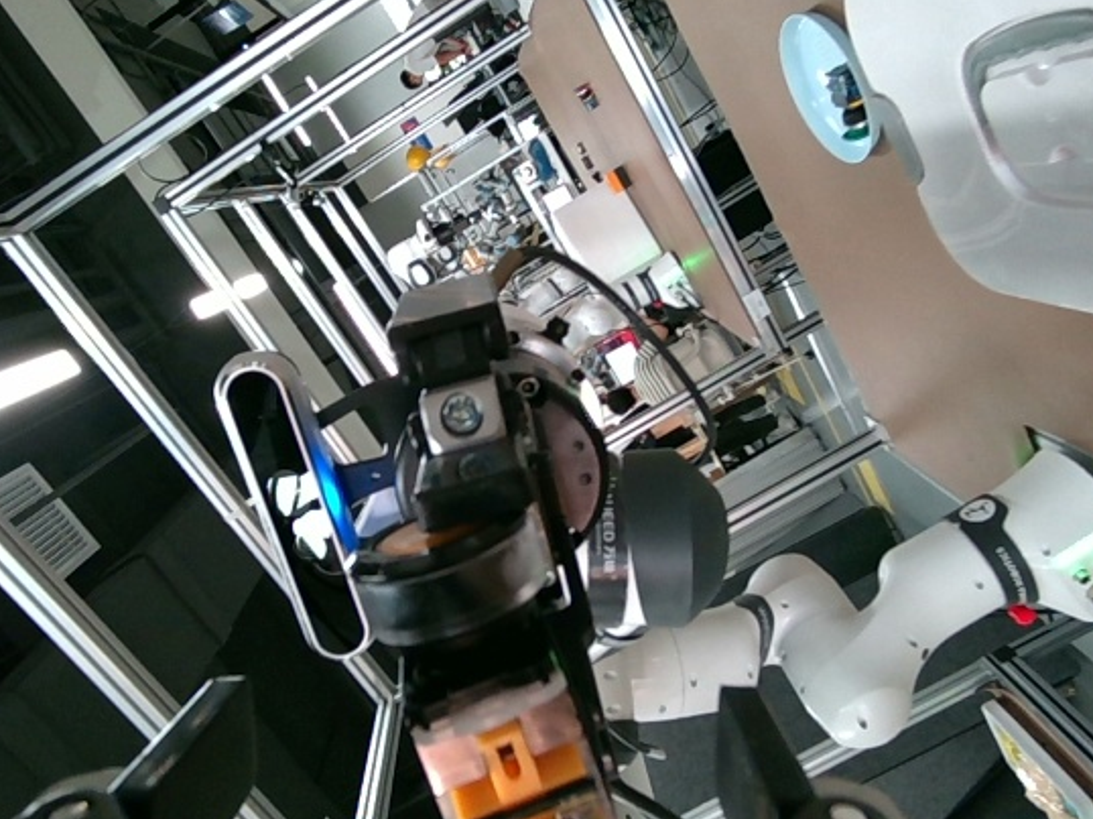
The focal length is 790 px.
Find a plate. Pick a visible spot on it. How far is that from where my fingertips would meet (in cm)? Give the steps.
Where the fingertips would meet: pixel (491, 702), depth ~ 16.4 cm
Plate: pixel (815, 47), depth ~ 86.3 cm
Forward = object depth - fingertip depth = 86.3 - 16.4 = 69.9 cm
Right of the fingertips ~ 31.2 cm
Down from the fingertips ~ -46.6 cm
Total distance = sqrt(forward**2 + right**2 + down**2) = sqrt(69.9**2 + 31.2**2 + (-46.6)**2) = 89.6 cm
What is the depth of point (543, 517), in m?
0.309
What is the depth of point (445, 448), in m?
0.282
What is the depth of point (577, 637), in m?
0.301
